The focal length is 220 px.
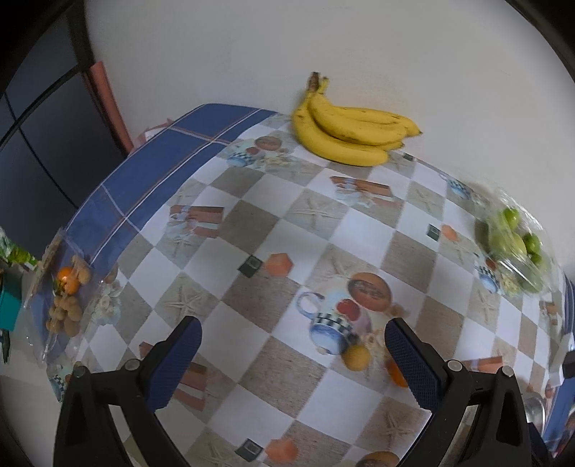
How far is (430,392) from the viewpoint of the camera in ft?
0.196

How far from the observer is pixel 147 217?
0.289m

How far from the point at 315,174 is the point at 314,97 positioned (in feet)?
0.444

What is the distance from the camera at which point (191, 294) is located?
0.755 feet

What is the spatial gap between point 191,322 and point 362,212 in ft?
0.797

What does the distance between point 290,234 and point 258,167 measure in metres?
0.135

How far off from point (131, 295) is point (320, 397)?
0.835ft

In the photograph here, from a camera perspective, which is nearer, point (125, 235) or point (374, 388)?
point (374, 388)

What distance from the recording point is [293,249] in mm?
252

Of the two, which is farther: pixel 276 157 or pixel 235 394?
pixel 276 157

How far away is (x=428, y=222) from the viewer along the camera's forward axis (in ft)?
0.870

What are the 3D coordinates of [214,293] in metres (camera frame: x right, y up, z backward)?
(-0.085, -0.045, -0.231)

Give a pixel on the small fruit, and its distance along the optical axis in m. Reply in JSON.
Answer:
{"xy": [356, 357], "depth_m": 0.177}

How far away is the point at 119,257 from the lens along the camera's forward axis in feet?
0.845

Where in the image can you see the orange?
[396,374]

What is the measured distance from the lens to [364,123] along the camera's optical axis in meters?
0.281

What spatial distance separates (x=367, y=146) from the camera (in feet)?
0.978

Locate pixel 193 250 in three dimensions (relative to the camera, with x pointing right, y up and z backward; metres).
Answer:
(-0.121, 0.002, -0.257)

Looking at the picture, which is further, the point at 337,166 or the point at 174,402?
the point at 337,166
